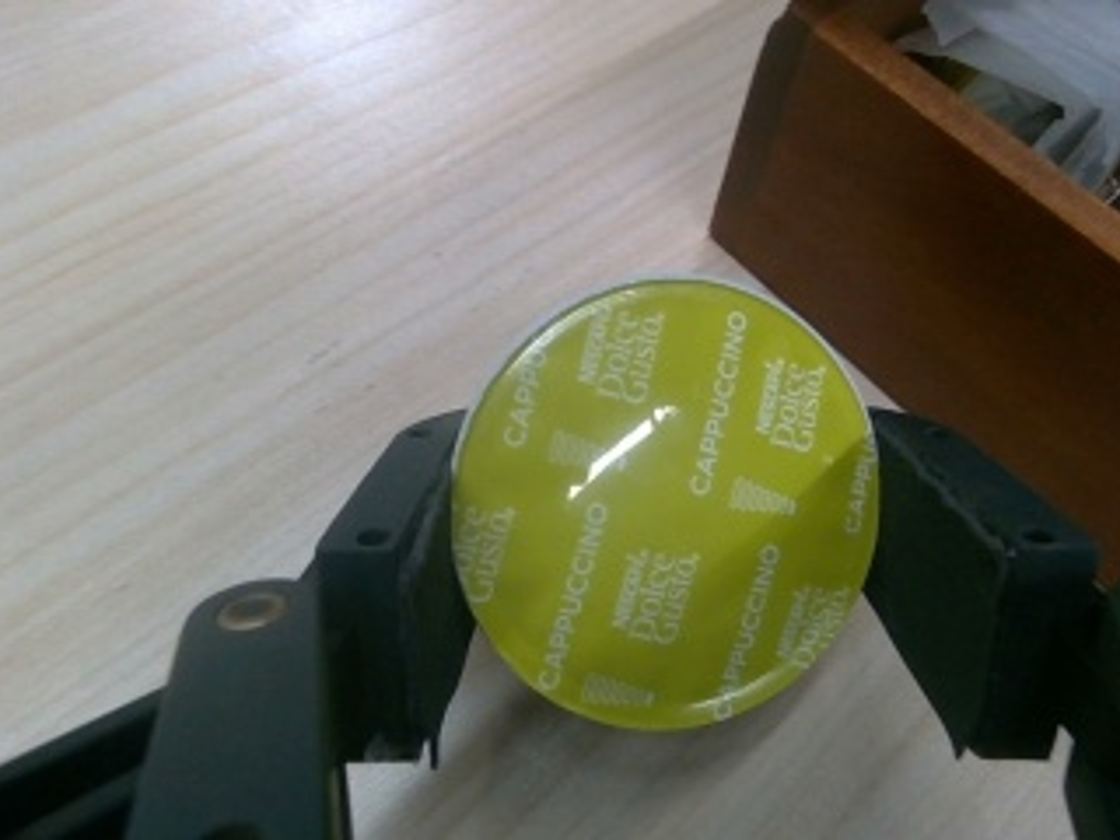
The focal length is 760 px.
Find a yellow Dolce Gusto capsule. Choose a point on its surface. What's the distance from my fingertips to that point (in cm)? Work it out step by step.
Where the fingertips would meet: at (663, 471), depth ≈ 11.4 cm
Yellow Dolce Gusto capsule: at (663, 526), depth ≈ 7.8 cm
Ahead = object depth − fingertip depth = 7.8 − 11.4 = -3.6 cm
Right of the fingertips ≈ -0.3 cm
Down from the fingertips ≈ 0.3 cm
Total distance = √(ahead² + right² + down²) = √((-3.6)² + (-0.3)² + 0.3²) = 3.6 cm
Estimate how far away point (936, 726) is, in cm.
11.9
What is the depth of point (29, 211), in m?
0.145
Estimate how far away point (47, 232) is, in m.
0.143
